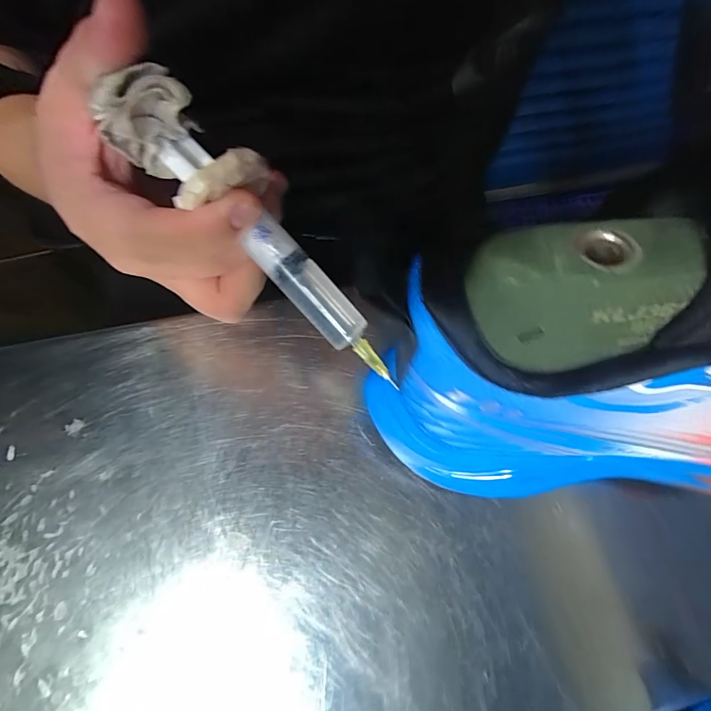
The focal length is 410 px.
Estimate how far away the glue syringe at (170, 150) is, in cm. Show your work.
Edge pixels: (89, 98), (390, 374)
Real span ≈ 14.9 cm
Span in pixels = √((390 − 89)² + (374 − 98)²) = 408 px
Distance from the camera = focal length × real span / span in pixels = 410 × 14.9 / 408 = 15.0 cm
